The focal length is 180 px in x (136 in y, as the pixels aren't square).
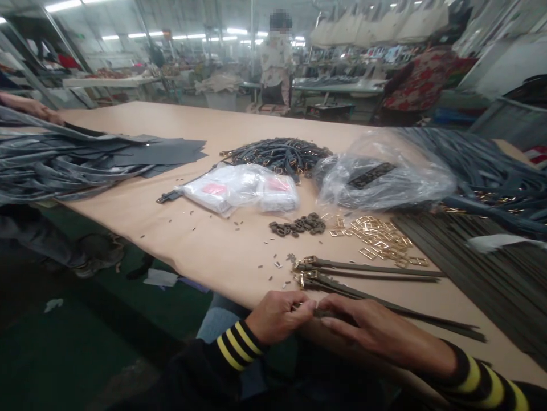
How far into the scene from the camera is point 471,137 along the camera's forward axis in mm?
875

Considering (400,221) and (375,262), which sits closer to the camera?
(375,262)

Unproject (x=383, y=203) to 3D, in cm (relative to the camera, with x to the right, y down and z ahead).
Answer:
(24.7, -0.7, 46.0)

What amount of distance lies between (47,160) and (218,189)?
54.4 cm

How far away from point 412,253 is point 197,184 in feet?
1.777

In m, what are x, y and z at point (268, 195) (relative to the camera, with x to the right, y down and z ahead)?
(-0.015, -0.035, 0.458)

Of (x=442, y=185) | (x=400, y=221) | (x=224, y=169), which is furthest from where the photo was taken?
(x=224, y=169)

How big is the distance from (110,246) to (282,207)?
1399mm

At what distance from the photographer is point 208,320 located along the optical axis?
320 millimetres

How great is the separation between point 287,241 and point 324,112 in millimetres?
2268

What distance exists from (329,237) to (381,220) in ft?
0.512

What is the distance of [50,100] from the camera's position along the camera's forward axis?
105.33 inches

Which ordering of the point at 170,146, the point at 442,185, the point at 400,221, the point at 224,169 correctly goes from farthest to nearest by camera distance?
1. the point at 170,146
2. the point at 224,169
3. the point at 400,221
4. the point at 442,185

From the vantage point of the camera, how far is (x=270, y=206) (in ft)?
1.482

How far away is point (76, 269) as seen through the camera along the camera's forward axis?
2.866ft

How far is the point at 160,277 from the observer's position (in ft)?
3.152

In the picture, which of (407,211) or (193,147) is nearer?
(407,211)

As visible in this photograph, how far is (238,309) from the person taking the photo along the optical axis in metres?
0.317

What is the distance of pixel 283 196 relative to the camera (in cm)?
46.1

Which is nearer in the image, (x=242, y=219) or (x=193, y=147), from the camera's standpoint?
(x=242, y=219)

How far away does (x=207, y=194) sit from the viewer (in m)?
0.450

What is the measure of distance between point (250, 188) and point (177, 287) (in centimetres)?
92.8

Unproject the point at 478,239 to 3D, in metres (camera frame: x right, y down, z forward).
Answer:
(0.397, 0.090, 0.422)
